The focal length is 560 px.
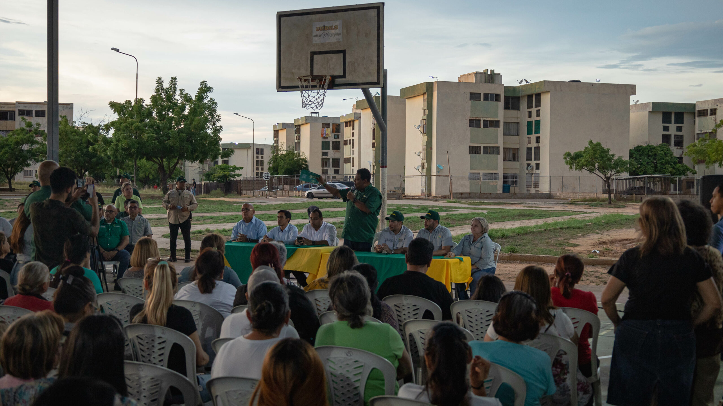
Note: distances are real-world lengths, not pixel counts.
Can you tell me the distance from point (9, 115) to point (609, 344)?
89.3m

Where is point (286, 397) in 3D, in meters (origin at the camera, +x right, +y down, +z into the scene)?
(-0.31, 0.81, 2.33)

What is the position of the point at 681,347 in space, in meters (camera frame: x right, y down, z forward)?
(1.97, 0.89, 3.44)

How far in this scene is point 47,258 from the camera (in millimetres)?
5668

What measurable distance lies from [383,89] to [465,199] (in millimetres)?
41394

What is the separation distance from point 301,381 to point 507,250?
13.0 meters

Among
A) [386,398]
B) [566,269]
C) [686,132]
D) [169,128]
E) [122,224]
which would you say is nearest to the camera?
[386,398]

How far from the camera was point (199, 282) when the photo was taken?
4.72 metres

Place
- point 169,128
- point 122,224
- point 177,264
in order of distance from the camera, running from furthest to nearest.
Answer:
1. point 169,128
2. point 177,264
3. point 122,224

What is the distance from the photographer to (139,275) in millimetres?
5832

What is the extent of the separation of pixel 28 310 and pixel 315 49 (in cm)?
817

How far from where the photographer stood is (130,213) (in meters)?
9.56

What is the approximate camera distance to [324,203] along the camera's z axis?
131ft

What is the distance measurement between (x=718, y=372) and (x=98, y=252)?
302 inches

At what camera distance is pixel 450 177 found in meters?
51.6

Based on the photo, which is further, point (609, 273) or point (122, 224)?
point (122, 224)

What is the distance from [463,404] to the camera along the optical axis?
2.38 meters

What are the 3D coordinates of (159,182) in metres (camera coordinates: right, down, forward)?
(-25.71, -2.61, 71.31)

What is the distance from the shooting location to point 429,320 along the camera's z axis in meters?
3.97

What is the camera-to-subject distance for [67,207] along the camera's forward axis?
5.57 meters

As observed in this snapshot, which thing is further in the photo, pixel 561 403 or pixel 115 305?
pixel 115 305

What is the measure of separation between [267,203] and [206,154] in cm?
644

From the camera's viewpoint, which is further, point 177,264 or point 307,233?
point 177,264
